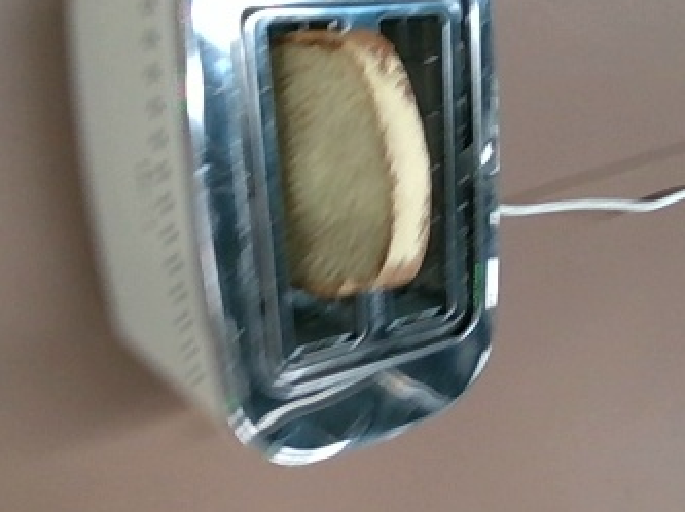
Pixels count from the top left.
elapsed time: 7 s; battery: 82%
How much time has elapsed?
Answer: 7 seconds have elapsed.
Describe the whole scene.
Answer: A toaster with a shiny metal top and pale sides sits on a plain brownish surface, seen from above. A slice of bread is in one of its slots. A white cord runs off to the right.
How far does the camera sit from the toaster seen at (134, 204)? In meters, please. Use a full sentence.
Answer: The estimated depth of the toaster seen at (134, 204) from the camera is 0.374 meters.
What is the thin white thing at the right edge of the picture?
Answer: It is a power cord.
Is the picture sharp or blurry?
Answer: It is somewhat blurry, with soft edges and smeared detail.
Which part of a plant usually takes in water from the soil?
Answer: The roots
